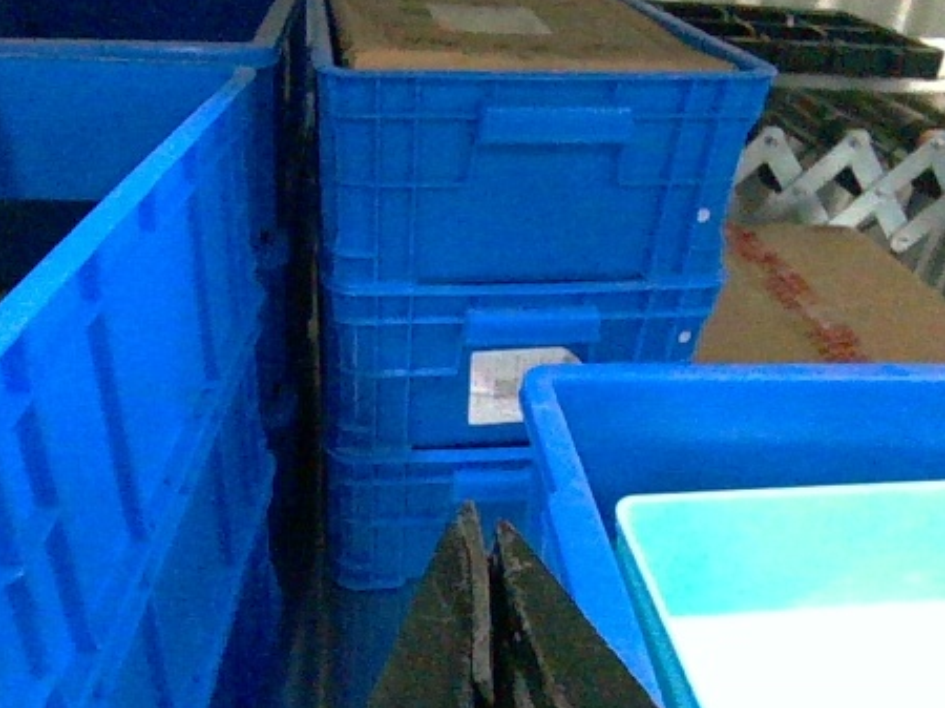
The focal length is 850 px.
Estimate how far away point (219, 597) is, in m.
0.56
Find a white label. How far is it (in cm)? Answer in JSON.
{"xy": [473, 19], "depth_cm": 71.7}
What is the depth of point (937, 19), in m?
1.60
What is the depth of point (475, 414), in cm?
70.3
